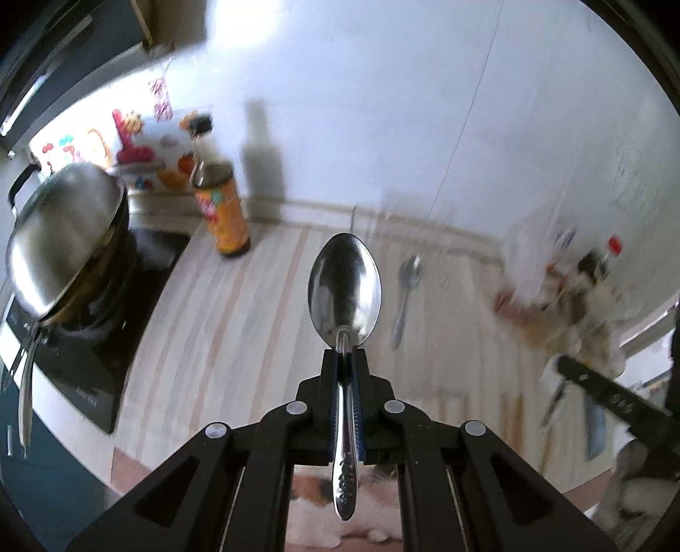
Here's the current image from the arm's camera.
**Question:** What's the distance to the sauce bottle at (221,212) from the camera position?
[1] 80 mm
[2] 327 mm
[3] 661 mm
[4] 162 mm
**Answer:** 2

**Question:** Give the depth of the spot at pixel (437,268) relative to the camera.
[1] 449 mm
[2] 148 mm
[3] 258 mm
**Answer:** 1

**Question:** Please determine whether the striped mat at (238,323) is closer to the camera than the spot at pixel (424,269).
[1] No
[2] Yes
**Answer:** 2

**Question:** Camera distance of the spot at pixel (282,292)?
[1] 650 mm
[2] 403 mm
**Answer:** 2

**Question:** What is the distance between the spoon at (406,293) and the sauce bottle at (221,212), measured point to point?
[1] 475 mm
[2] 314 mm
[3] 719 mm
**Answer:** 2

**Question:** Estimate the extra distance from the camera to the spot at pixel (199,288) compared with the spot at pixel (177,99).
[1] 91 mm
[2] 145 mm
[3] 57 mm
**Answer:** 2

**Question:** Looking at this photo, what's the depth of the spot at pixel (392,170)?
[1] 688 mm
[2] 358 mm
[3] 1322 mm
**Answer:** 2

